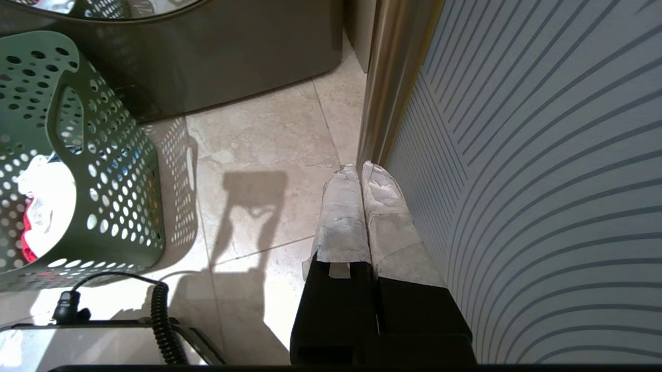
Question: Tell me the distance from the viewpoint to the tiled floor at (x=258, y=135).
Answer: roughly 791 millimeters

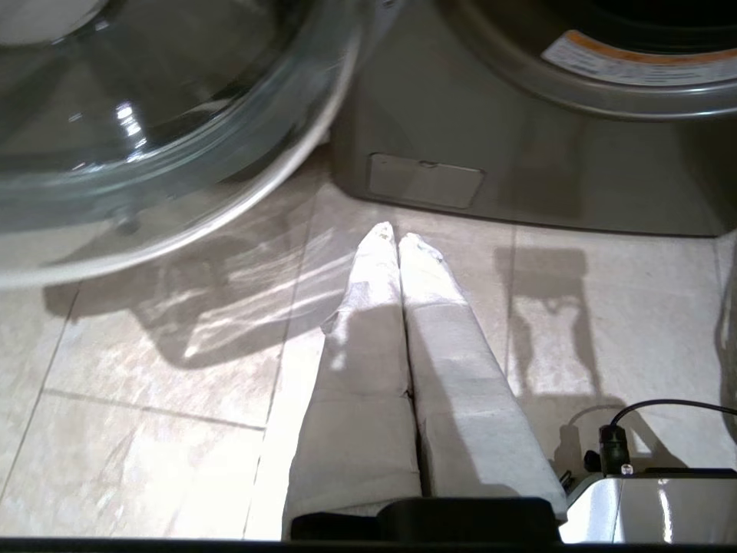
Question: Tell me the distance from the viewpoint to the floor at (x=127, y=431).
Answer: roughly 674 millimeters

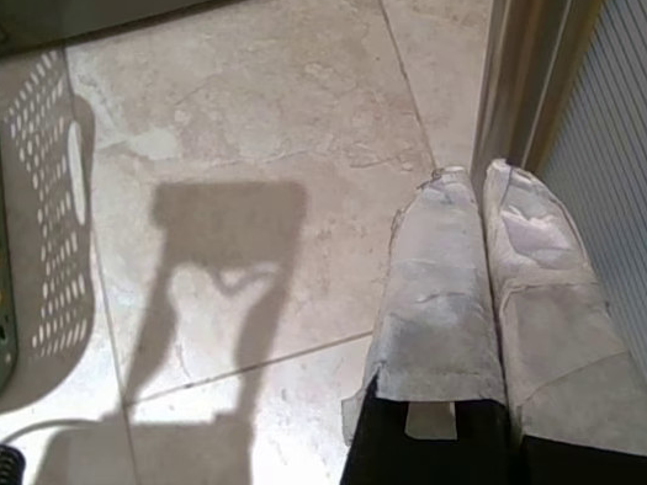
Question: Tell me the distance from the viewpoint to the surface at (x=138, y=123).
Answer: roughly 804 millimeters

